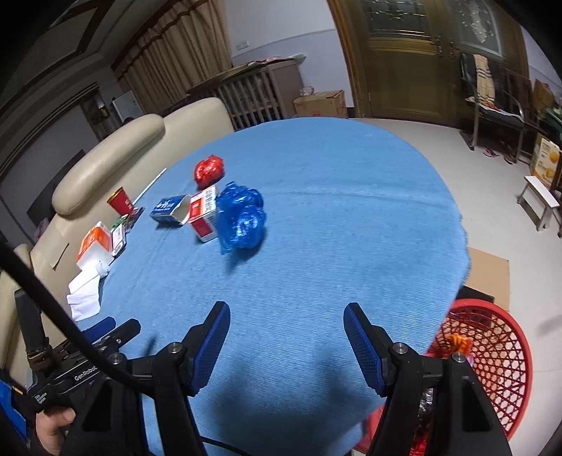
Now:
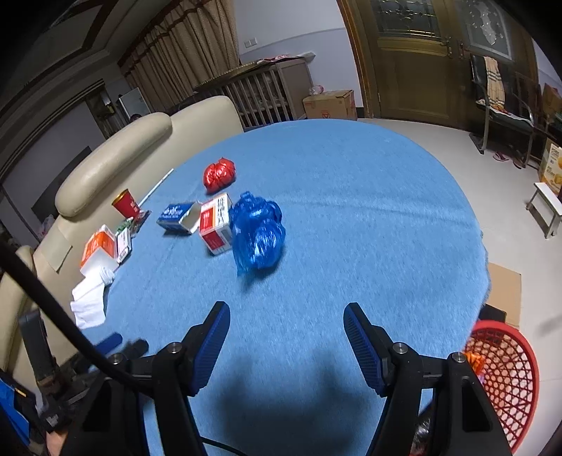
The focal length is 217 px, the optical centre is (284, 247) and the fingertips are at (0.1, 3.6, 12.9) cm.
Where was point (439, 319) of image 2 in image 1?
[414, 291]
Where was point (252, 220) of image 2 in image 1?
[235, 206]
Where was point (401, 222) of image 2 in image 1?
[377, 206]
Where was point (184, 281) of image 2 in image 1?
[174, 267]
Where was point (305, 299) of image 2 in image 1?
[284, 276]
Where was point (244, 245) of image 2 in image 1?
[227, 227]
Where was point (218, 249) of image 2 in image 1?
[207, 237]
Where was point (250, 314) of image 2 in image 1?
[233, 292]
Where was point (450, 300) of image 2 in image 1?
[425, 274]
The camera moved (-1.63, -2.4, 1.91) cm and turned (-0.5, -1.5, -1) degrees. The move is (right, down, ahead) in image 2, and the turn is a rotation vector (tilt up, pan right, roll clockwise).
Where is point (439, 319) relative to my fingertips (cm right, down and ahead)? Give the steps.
In image 1: (414, 291)
Lens distortion: too large to triangulate
Depth by eye ≈ 15.9 cm
Right of the camera ≈ 14.8 cm
Down from the camera ≈ 6.8 cm
Offset = (right, down, depth) - fingertips = (14.8, 6.8, 15.9) - (0.1, 3.6, 12.9) = (14.7, 3.2, 3.0) cm
Is that point where the fingertips would close? no
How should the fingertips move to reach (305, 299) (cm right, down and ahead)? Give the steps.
In image 1: (284, 276)
Lens distortion: small
Corrected for the turn = (284, 276) rotated by (0.5, 1.5, 1) degrees = (289, 274)
Shift in y = 274 - 299 = -25 px
Pixels from centre = 274 - 247 = 27 px
Depth = (focal length × move down - pixels from centre × move ahead) / shift = (217 × (-2.4) - 27 × 1.91) / (-25) = (-520.8 - 51.57) / (-25) = -572.37 / (-25) = 22.9 cm
Right of the camera ≈ 2.4 cm
Down from the camera ≈ 5.6 cm
Offset = (right, down, depth) - fingertips = (2.4, 5.6, 22.9) - (0.1, 3.6, 12.9) = (2.3, 2.0, 10.0) cm
Is that point where the fingertips would close? no
